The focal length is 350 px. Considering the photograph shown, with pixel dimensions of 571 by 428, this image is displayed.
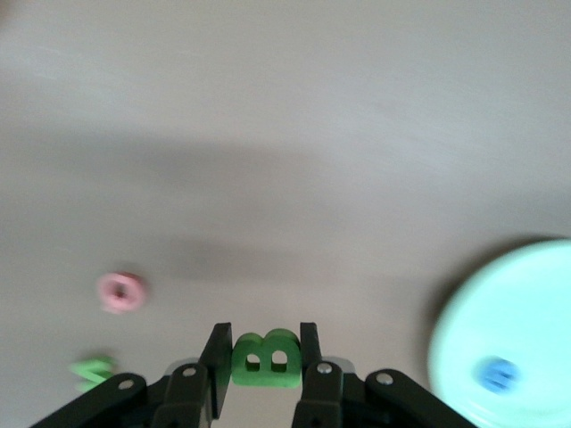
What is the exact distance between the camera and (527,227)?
278 mm

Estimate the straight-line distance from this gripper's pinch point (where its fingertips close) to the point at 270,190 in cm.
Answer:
14.0

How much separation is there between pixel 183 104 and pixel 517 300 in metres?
0.32

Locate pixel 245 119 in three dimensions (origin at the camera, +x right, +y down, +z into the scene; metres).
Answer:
(-0.032, -0.074, 0.268)

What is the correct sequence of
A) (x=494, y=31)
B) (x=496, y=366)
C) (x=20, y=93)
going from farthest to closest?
1. (x=496, y=366)
2. (x=20, y=93)
3. (x=494, y=31)

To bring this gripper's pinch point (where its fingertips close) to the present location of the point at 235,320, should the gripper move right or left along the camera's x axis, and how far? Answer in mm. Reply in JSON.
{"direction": "left", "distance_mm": 34}

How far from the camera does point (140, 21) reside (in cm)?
25.6

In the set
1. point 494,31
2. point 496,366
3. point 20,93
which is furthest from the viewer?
point 496,366

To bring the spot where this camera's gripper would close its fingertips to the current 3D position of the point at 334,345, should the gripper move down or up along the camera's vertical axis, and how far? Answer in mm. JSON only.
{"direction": "down", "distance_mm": 55}

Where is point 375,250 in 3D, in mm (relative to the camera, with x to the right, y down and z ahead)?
(72, 29, 286)

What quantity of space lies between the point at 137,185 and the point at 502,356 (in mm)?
344

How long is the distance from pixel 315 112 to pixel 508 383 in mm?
283

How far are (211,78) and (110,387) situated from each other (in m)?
0.22

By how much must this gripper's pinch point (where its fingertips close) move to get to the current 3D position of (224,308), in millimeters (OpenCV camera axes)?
(-44, 22, 137)

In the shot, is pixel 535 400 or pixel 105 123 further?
pixel 535 400

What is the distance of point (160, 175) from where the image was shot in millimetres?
279

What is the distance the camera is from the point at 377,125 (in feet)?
0.87

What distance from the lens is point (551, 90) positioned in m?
0.26

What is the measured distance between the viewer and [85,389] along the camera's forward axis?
12.59 inches

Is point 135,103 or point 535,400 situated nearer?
point 135,103

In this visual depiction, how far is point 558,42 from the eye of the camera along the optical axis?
249 mm

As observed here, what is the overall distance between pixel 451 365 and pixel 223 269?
0.700 ft

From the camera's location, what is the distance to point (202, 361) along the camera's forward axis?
0.12 meters

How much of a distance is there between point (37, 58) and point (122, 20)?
0.241ft

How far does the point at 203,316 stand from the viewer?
30.3cm

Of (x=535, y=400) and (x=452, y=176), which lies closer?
(x=452, y=176)

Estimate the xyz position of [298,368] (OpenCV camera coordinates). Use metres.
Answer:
(0.005, 0.067, 0.150)
